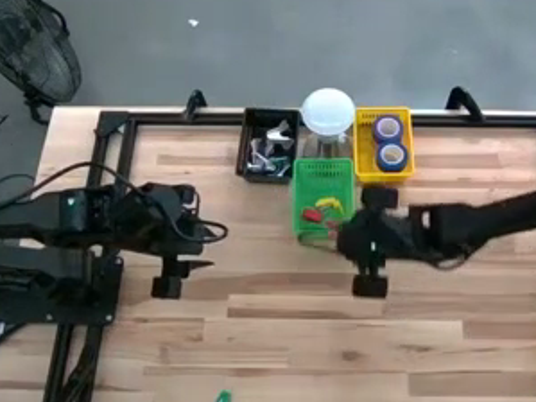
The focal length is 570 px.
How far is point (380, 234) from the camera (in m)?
0.800
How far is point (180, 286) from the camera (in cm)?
87.9
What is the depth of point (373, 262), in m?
0.940
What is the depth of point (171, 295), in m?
0.868
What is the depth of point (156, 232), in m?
0.855
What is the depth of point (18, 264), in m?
0.859
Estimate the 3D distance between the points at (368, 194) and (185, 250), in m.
0.304
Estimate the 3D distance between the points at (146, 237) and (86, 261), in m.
0.165
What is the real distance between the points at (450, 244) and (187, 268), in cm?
40.7
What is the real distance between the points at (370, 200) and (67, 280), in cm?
49.7
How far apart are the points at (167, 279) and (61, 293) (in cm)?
19.1
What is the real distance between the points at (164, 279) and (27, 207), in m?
0.219
